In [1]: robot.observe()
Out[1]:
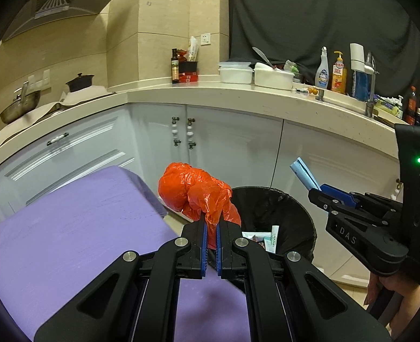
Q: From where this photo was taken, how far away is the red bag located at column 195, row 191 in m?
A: Approx. 0.13 m
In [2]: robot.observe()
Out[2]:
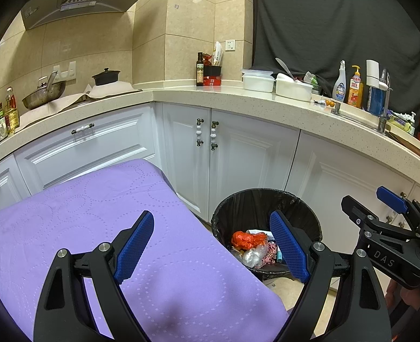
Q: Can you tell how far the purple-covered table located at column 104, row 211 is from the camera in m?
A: Approx. 0.28 m
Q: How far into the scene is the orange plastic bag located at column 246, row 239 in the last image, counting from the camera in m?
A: Approx. 0.41 m
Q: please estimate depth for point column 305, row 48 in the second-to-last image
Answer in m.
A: Approx. 0.63 m
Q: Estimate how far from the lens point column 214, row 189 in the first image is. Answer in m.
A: Approx. 0.13 m
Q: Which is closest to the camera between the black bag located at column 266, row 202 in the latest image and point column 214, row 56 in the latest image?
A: The black bag located at column 266, row 202 in the latest image
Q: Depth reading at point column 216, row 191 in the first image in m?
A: Approx. 0.13 m
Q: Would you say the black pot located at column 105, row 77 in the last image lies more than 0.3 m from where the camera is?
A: Yep
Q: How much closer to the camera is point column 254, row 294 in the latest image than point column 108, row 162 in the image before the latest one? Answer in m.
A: 0.59 m
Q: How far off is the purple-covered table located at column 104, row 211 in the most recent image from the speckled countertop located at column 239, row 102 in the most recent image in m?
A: Approx. 0.47 m
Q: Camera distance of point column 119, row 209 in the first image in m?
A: Approx. 0.27 m
